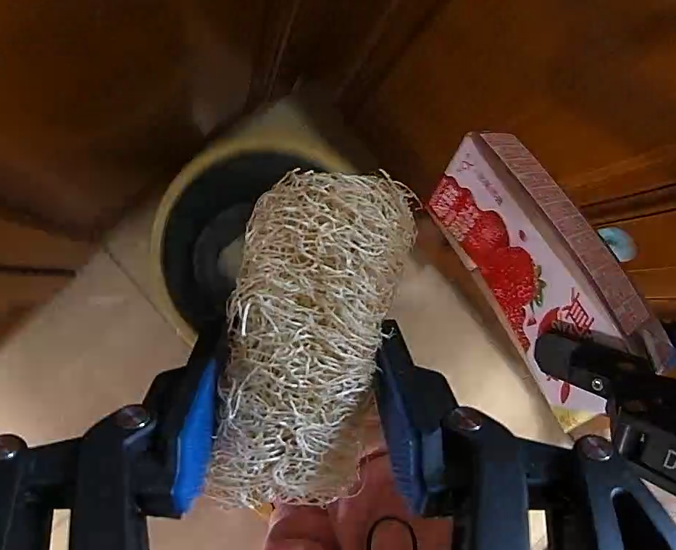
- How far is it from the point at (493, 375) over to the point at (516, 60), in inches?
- About 24.1 inches, straight-line.
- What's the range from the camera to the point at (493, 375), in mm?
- Its depth is about 771 millimeters.
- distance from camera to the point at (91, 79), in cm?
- It's 21.6 centimeters away.
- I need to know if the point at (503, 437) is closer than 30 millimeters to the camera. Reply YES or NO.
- NO
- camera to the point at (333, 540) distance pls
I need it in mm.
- The point at (333, 540) sits about 485 millimeters away.
